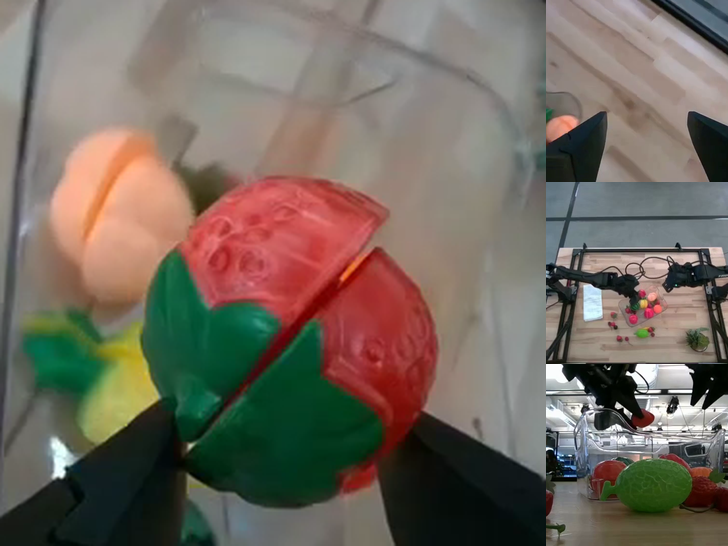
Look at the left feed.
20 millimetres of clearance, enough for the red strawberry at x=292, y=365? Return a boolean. False
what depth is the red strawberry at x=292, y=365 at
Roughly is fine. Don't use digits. Eighty-one millimetres
